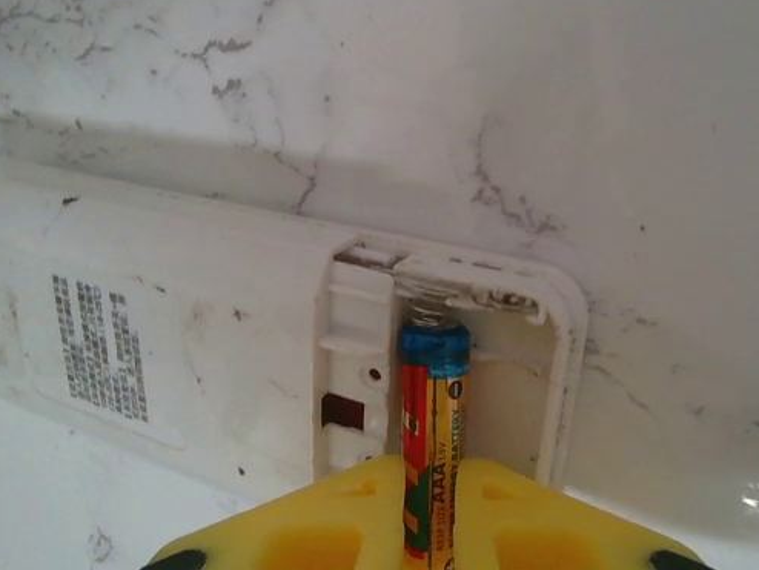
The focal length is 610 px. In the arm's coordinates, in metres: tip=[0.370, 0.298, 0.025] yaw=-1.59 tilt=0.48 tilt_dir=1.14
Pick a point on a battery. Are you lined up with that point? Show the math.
Battery: at (435, 343)
Spot straight below the gripper: (461, 451)
Error right in the picture ≈ 0.002 m
Error up in the picture ≈ 0.026 m
Picture right, in the arm's axes = (cos(yaw), sin(yaw)) = (cos(-1.59), sin(-1.59)) = (-0.019, -1.000)
Picture up, in the arm's axes = (-sin(yaw), cos(yaw)) = (1.000, -0.019)
Move = error right × picture right + error up × picture up = 0.002 × (-0.019, -1.000) + 0.026 × (1.000, -0.019) = (0.026, -0.002) m
Target = tip + move = (0.370, 0.298) + (0.026, -0.002) = (0.396, 0.296) m
Distance to move = √(0.026² + (-0.002)²) = 0.026 m
Lined up (within 0.02 m)? 0.026 ≥ 0.02, so no
